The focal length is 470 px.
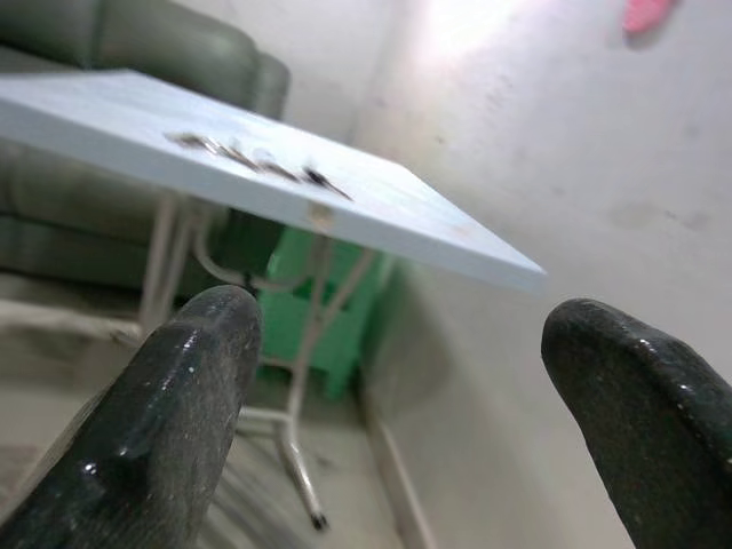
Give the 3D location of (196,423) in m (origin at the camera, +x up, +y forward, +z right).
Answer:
(-0.022, 0.068, -0.025)

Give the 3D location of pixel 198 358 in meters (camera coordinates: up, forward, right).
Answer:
(-0.013, 0.070, -0.026)

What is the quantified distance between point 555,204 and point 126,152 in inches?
29.87

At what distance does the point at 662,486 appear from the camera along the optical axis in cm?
6.7

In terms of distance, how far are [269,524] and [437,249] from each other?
0.697 metres

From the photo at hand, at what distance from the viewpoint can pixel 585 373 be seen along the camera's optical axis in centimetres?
8.7

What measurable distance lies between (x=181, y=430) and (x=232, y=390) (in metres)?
0.022

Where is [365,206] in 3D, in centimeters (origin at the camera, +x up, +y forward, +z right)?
(10.1, 69.1, -0.5)

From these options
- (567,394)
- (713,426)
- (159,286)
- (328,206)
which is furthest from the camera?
(159,286)

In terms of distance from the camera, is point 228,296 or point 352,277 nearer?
point 228,296

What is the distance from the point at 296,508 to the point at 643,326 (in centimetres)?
109.8

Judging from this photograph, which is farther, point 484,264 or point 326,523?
point 326,523

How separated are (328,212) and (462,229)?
0.974ft

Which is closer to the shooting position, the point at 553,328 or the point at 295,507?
the point at 553,328

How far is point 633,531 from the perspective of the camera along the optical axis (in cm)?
7.3

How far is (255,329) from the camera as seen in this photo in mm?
98

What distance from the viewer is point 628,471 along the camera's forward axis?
0.074 metres

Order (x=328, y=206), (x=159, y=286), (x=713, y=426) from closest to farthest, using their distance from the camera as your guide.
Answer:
(x=713, y=426) → (x=328, y=206) → (x=159, y=286)

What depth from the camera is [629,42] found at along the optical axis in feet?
2.820

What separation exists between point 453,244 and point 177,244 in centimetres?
61.8

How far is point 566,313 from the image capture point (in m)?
0.095

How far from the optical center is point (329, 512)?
3.462 ft

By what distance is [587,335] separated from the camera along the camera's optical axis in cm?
8.8
